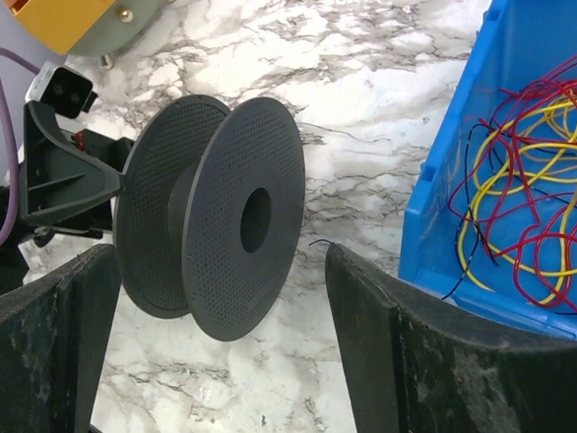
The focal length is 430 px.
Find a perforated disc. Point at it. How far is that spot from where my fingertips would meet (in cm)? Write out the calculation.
Where the fingertips would meet: pixel (220, 253), depth ≈ 14.9 cm
Perforated disc: pixel (246, 201), depth ≈ 29.6 cm
Ahead = object depth - fingertip depth = 29.6 - 14.9 = 14.7 cm
Right of the fingertips ≈ 1.3 cm
Down from the fingertips ≈ -1.8 cm
Distance = √(ahead² + right² + down²) = √(14.7² + 1.3² + (-1.8)²) = 14.9 cm
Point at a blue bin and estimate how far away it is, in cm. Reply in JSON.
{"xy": [553, 15], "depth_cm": 31.5}
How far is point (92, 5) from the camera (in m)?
0.583
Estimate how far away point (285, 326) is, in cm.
41.4
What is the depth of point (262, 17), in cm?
59.0
